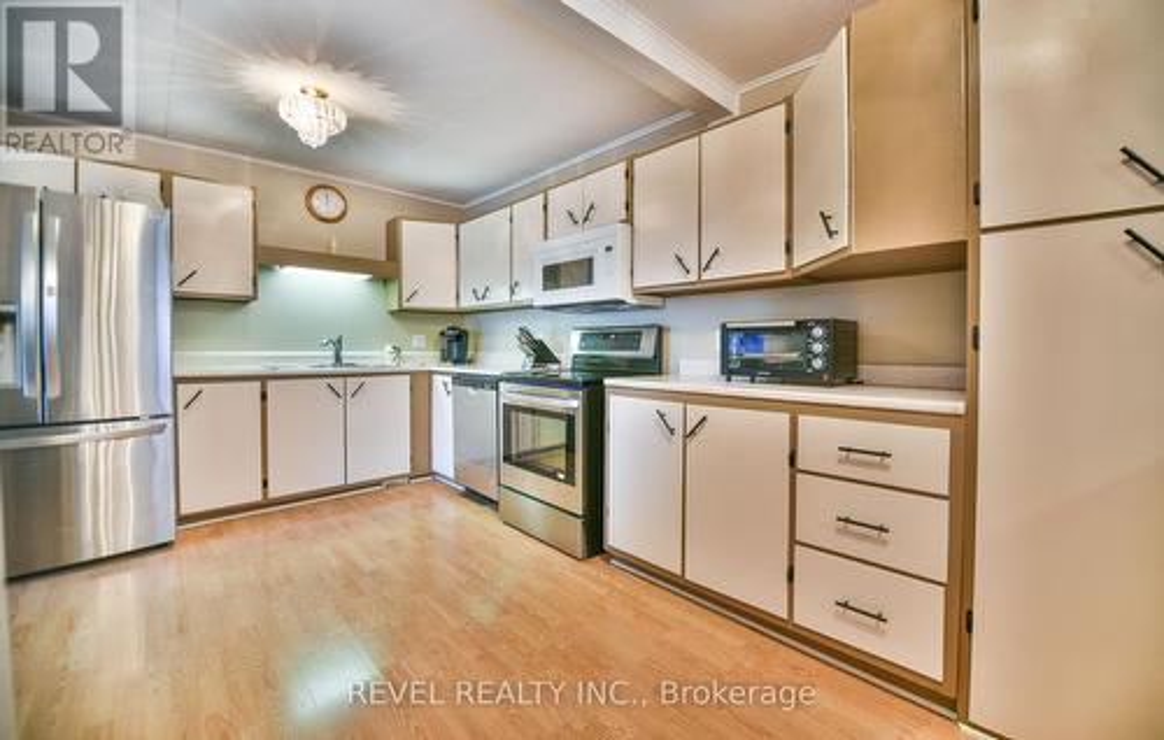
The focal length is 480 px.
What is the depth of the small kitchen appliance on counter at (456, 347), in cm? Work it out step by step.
Edge pixels: (454, 325), (454, 364)
Real size ≈ 34.8 cm
Apparent size = 364 - 325 = 39 px
Distance = focal length × real size / apparent size = 480 × 34.8 / 39 = 428.3 cm
